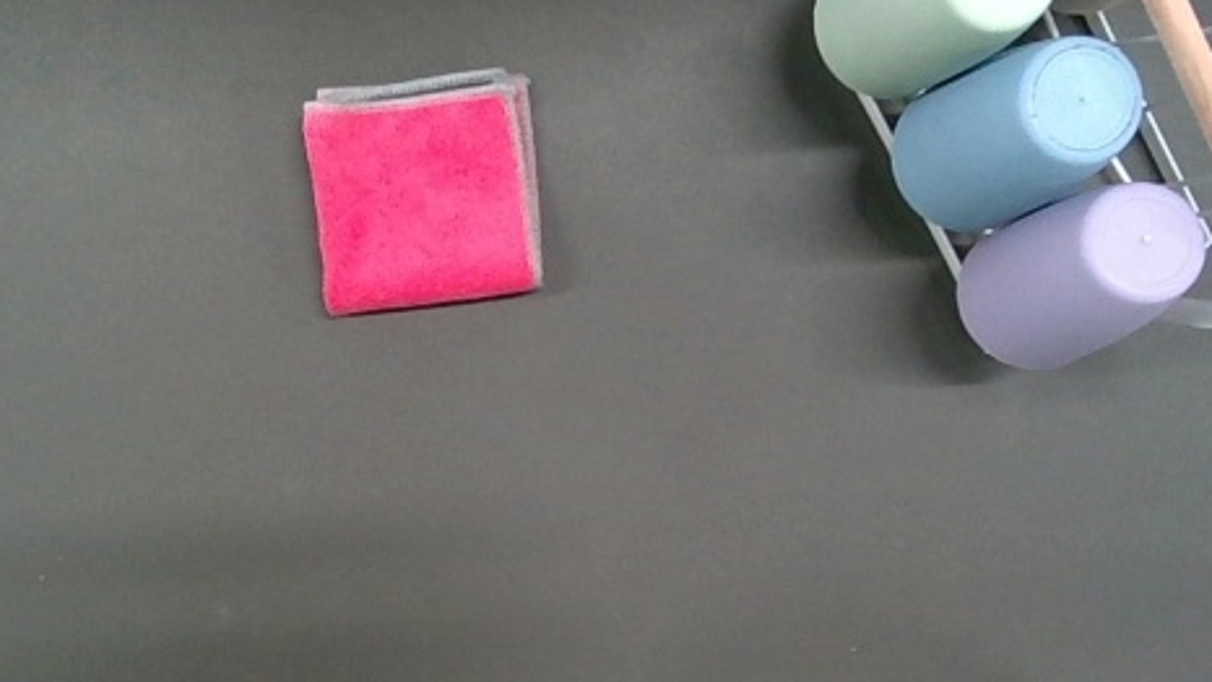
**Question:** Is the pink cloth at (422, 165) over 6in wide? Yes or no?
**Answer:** No.

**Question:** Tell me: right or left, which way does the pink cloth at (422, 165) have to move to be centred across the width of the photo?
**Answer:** Right.

